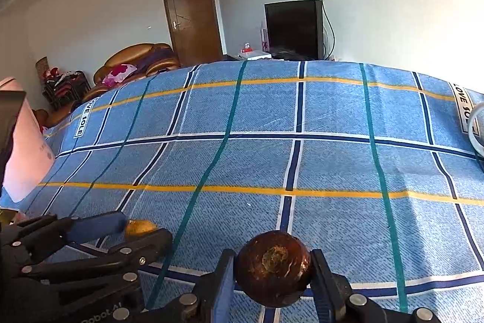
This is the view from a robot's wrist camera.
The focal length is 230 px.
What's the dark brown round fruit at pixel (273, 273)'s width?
roughly 4 centimeters

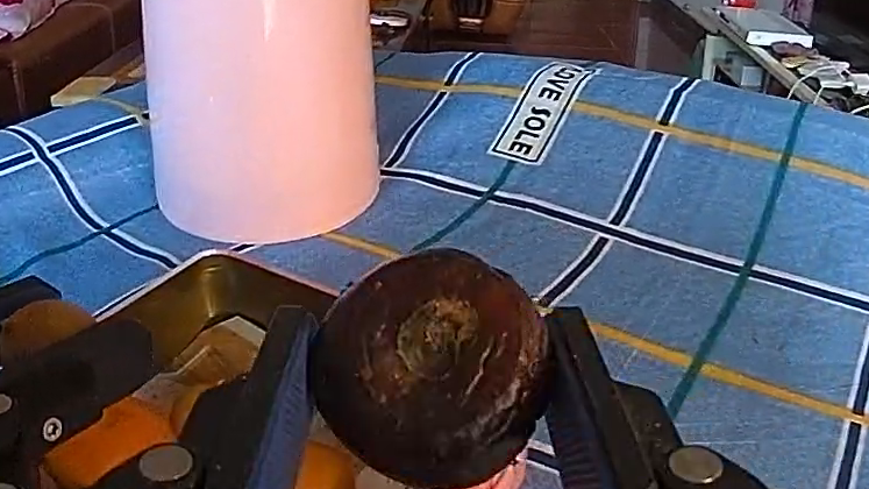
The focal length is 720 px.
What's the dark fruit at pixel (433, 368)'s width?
roughly 4 centimeters

